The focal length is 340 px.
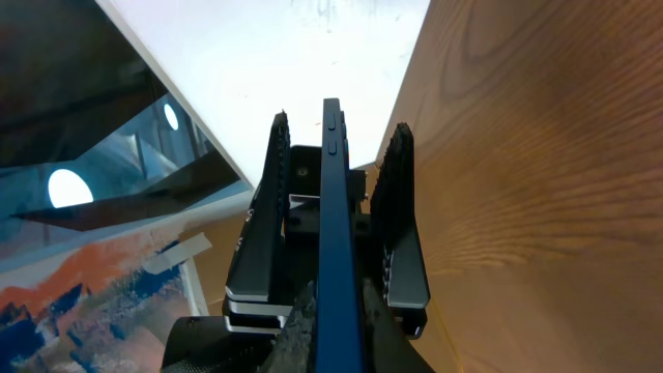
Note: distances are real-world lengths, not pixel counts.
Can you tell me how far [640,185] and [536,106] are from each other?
0.114 metres

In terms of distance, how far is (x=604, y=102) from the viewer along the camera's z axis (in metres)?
0.259

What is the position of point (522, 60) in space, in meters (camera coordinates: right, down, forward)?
(0.190, -0.122, 0.326)

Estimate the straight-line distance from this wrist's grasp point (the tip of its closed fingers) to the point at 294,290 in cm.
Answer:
6.1

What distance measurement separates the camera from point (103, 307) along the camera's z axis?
2.493 feet

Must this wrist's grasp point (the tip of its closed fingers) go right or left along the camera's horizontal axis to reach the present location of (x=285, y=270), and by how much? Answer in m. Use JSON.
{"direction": "left", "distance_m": 0.020}

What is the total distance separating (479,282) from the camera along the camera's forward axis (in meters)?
0.581

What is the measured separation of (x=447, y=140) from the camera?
534mm

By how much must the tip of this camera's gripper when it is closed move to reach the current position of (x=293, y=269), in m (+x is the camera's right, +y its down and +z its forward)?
(-0.017, 0.006, 0.068)

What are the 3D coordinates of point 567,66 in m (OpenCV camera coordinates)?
(0.202, -0.100, 0.281)

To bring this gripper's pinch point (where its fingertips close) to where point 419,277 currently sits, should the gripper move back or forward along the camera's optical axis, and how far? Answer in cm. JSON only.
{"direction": "forward", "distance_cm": 4.6}

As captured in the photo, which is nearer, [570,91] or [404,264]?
[404,264]

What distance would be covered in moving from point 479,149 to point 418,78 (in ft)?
0.584

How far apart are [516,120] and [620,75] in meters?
0.122

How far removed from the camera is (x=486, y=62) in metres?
0.380

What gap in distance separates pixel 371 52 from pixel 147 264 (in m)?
0.726

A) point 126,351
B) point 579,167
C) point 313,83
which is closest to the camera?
point 579,167

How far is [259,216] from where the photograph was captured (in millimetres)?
136

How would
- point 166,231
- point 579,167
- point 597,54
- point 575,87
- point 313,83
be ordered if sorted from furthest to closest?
1. point 166,231
2. point 313,83
3. point 579,167
4. point 575,87
5. point 597,54

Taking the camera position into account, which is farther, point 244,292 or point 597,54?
point 597,54

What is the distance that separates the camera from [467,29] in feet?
1.290

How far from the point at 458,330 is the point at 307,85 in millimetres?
641

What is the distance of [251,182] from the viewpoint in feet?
2.837

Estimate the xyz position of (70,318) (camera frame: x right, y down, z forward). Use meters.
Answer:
(-0.569, 0.295, 0.735)

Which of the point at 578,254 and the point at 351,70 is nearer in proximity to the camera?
the point at 578,254

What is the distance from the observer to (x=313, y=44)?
448mm

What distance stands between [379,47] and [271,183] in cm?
43.4
